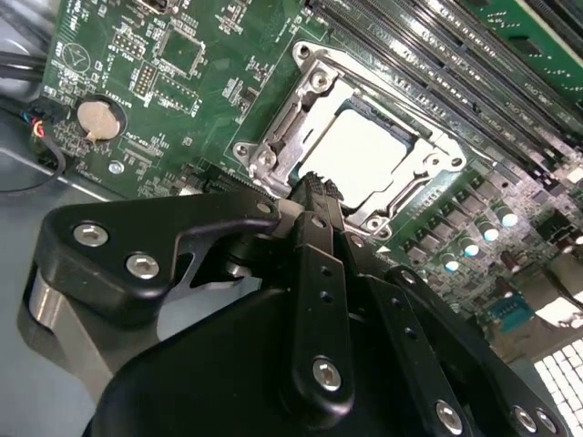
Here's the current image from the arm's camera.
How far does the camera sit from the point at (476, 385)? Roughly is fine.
9 cm

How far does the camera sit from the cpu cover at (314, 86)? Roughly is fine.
16 cm

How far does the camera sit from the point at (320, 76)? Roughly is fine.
16 cm

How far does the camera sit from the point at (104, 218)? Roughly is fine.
8 cm

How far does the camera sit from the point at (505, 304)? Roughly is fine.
24 cm

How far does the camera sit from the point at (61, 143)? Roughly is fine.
19 cm

